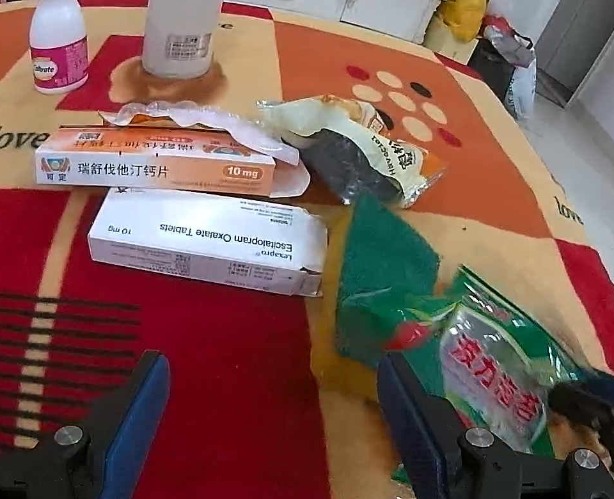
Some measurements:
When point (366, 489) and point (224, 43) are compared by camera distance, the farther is point (224, 43).
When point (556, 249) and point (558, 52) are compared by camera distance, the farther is point (558, 52).
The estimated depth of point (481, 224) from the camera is 29.4cm.
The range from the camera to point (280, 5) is 146.3cm.
